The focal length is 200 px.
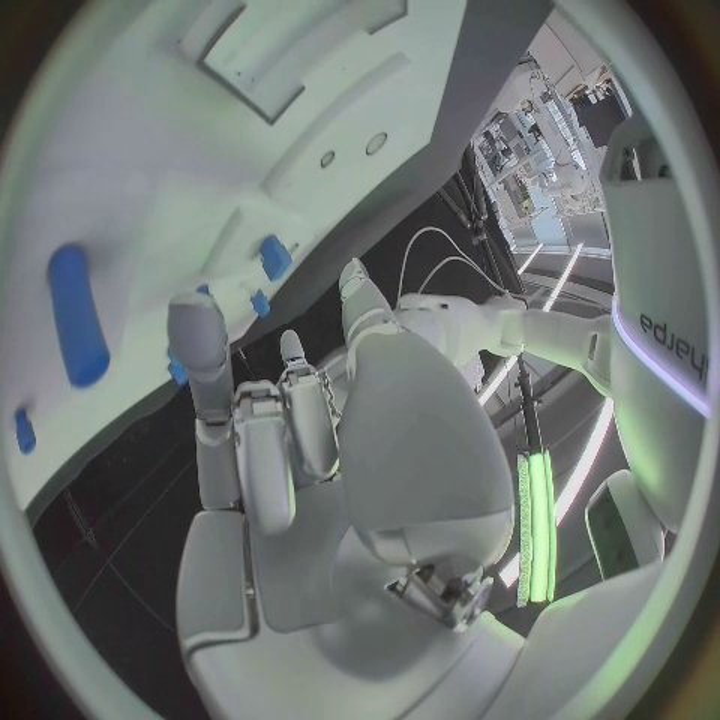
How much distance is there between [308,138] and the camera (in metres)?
0.091

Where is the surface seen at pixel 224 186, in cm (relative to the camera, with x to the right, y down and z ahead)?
(-7.1, -7.5, 8.2)

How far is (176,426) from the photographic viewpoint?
0.596 metres

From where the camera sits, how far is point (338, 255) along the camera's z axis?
1.387 feet

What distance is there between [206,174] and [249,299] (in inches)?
7.50

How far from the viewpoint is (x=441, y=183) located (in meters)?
0.489

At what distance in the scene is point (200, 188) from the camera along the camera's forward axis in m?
0.069

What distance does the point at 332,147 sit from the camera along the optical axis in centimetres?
10.8

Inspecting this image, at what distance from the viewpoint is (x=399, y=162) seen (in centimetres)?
19.6

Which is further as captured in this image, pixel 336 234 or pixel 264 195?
pixel 336 234

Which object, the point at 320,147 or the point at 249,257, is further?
the point at 249,257

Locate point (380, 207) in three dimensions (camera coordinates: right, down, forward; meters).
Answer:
(0.046, -0.220, 0.328)

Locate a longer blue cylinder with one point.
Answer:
[78,315]

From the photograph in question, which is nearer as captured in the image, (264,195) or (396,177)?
(264,195)

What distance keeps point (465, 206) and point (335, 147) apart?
720 mm

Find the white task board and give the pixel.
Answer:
(180,167)

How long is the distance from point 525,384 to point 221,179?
842 millimetres

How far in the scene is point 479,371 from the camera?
1239 millimetres

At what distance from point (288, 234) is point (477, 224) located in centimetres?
67.8
